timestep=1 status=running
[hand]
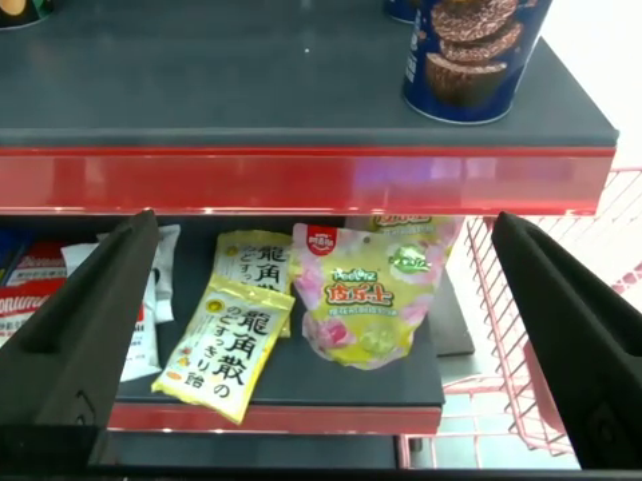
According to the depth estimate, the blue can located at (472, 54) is twenty-two centimetres from the camera.
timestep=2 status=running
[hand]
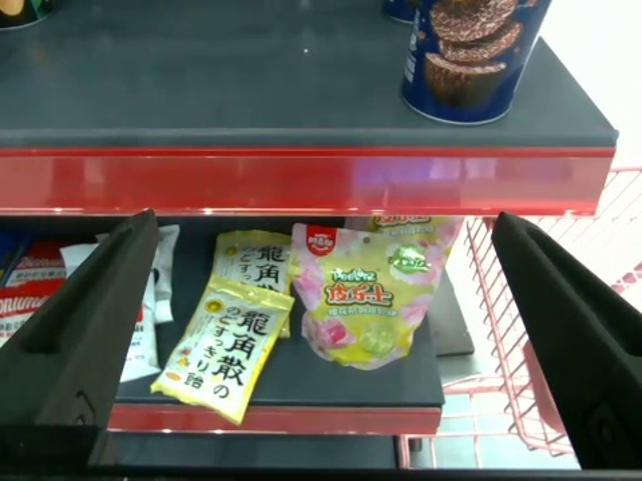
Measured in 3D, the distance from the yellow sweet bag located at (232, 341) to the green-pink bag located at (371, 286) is twenty-two centimetres.
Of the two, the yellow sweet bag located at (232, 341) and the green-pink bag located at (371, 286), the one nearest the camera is the green-pink bag.
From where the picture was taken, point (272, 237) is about seventy-two centimetres away.
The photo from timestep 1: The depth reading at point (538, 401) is forty centimetres.
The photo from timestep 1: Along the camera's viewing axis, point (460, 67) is twenty-three centimetres out.
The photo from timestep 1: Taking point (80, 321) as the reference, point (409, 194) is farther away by seventeen centimetres.
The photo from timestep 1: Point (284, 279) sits sixty-six centimetres from the camera.
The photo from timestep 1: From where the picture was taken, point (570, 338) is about nine centimetres away.
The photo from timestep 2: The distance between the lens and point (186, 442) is seventy-seven centimetres.
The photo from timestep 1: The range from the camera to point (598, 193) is twenty-six centimetres.
